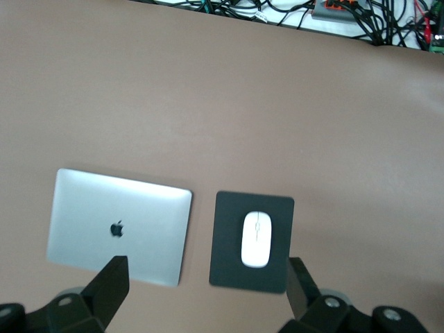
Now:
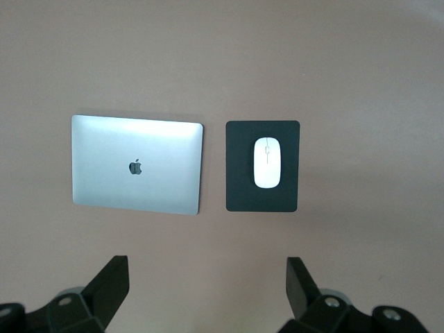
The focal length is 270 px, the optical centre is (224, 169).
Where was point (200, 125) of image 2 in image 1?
[189, 192]
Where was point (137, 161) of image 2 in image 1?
[120, 223]
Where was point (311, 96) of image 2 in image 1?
[308, 174]
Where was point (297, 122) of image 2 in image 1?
[292, 199]
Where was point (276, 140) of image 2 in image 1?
[268, 216]
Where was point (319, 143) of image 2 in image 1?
[313, 223]
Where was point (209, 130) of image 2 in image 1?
[198, 197]
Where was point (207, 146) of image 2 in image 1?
[195, 214]
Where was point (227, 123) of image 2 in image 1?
[218, 192]
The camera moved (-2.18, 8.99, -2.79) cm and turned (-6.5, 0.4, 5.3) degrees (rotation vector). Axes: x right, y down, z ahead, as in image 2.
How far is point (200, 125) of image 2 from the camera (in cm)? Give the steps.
Match in image 1: (189, 192)
Lens distortion: small
Corrected for the turn = (189, 192) rotated by (6.5, -0.4, -5.3) degrees = (188, 165)
Disparity in y = 165 - 125 = 40 px
Pixels from centre = 165 - 169 = -4 px
Depth = (focal length * move down - pixels from centre * move ahead) / disparity = (270 * 8.99 - (-4) * (-2.79)) / 40 = (2427.3 - 11.16) / 40 = 2416.14 / 40 = 60.4 cm
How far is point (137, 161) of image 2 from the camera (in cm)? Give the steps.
Match in image 1: (120, 223)
Lens distortion: small
Corrected for the turn = (120, 223) rotated by (6.5, -0.4, -5.3) degrees = (124, 201)
Disparity in y = 201 - 161 = 40 px
Pixels from centre = 201 - 169 = 32 px
Depth = (focal length * move down - pixels from centre * move ahead) / disparity = (270 * 8.99 - 32 * (-2.79)) / 40 = (2427.3 - (-89.28)) / 40 = 2516.58 / 40 = 62.9 cm
